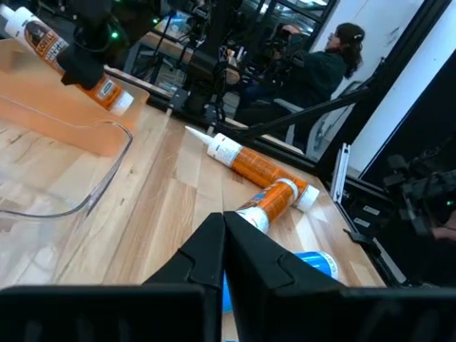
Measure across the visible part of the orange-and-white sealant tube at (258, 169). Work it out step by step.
Actual size ≈ 31.9 cm
Endpoints: (186, 127), (314, 202)
Size in the image = √((314 − 186)² + (202 − 127)²) = 148 px
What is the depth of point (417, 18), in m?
0.661
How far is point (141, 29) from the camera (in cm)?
43.1
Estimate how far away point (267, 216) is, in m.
0.432
